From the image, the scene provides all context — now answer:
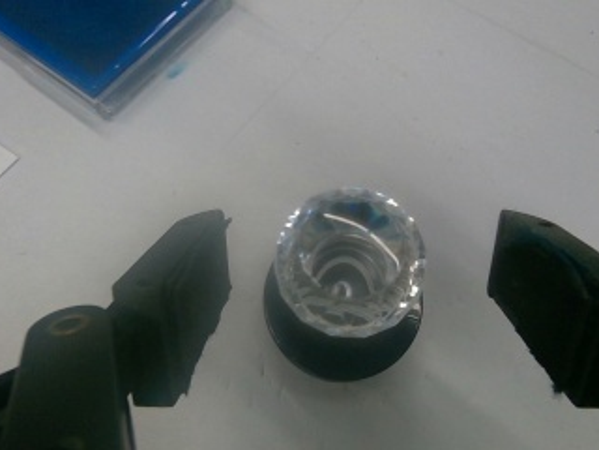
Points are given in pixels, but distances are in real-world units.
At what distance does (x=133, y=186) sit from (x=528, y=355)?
0.171m

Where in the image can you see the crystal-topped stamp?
(349, 263)

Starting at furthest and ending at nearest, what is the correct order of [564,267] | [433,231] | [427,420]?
1. [433,231]
2. [427,420]
3. [564,267]

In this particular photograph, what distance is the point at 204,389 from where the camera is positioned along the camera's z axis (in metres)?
0.148

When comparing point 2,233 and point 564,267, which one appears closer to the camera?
point 564,267

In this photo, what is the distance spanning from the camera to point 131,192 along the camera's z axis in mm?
176

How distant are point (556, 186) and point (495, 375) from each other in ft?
0.281

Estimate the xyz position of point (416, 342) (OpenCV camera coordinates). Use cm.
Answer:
(4.4, 4.4, 15.0)

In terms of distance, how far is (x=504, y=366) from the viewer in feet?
0.476

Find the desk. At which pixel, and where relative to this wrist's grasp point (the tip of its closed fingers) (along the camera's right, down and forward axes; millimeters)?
(538, 113), offset (95, -58, 70)

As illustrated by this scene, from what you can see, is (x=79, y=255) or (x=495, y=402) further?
(x=79, y=255)

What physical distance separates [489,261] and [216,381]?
4.51 inches

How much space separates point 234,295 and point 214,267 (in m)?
0.069

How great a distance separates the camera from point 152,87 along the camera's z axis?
0.636ft

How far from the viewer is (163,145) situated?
18.3 centimetres

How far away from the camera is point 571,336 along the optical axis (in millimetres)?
70

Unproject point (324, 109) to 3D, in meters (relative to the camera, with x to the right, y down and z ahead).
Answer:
(0.012, -0.053, 0.186)

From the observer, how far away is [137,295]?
68mm

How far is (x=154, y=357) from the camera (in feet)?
0.230
